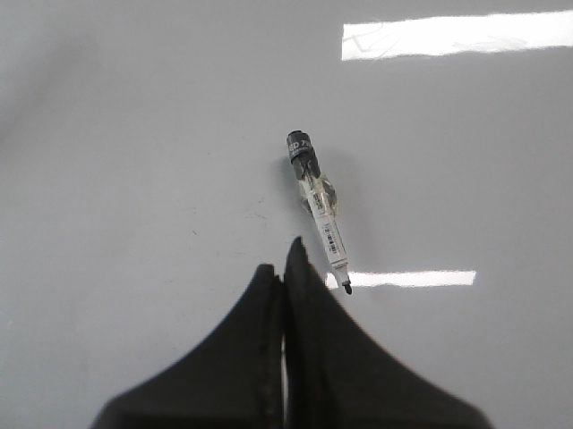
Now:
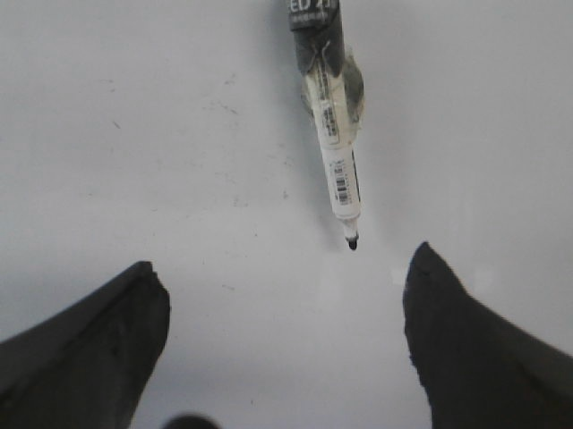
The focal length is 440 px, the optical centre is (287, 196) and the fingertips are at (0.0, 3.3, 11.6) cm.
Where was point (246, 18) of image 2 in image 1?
[268, 169]
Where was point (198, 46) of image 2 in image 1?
[243, 184]
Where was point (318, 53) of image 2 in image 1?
[305, 165]
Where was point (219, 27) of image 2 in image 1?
[254, 174]
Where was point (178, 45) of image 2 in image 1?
[232, 184]
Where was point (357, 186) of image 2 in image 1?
[342, 243]
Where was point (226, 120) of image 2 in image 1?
[260, 223]
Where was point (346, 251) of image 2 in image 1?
[345, 296]
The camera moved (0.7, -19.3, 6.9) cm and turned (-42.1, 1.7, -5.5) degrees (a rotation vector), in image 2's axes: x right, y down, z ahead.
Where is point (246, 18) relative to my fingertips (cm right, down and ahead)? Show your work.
Same point in image 1: (268, 169)
Lens distortion: small
Corrected for the turn = (268, 169) rotated by (42.1, -1.7, 5.5) degrees = (268, -257)
Parallax in y = -257 - 18 = -275 px
Pixels from centre = -257 - 196 = -453 px
Depth = (focal length * move down - pixels from centre * move ahead) / parallax = (440 * (-19.3) - (-453) * 6.9) / (-275) = (-8492 - (-3125.7)) / (-275) = -5366.3 / (-275) = 19.5 cm
Right of the camera = (x - centre x) * depth / focal length = (246 - 287) * 19.5 / 440 = -1.8 cm
Down from the camera = (y - centre y) * depth / focal length = (18 - 196) * 19.5 / 440 = -7.9 cm
Offset = (right, down, depth) - fingertips = (-1.8, -7.9, 19.5) - (0.0, 3.3, 11.6) = (-1.8, -11.2, 7.9) cm
Between the fingers? no
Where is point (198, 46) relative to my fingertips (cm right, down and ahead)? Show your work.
Same point in image 1: (243, 184)
Lens distortion: small
Corrected for the turn = (243, 184) rotated by (42.1, -1.7, 5.5) degrees = (232, -232)
Parallax in y = -232 - 46 = -278 px
Pixels from centre = -232 - 196 = -428 px
Depth = (focal length * move down - pixels from centre * move ahead) / parallax = (440 * (-19.3) - (-428) * 6.9) / (-278) = (-8492 - (-2953.2)) / (-278) = -5538.8 / (-278) = 19.9 cm
Right of the camera = (x - centre x) * depth / focal length = (198 - 287) * 19.9 / 440 = -4.0 cm
Down from the camera = (y - centre y) * depth / focal length = (46 - 196) * 19.9 / 440 = -6.8 cm
Offset = (right, down, depth) - fingertips = (-4.0, -6.8, 19.9) - (0.0, 3.3, 11.6) = (-4.0, -10.1, 8.3) cm
Between the fingers? no
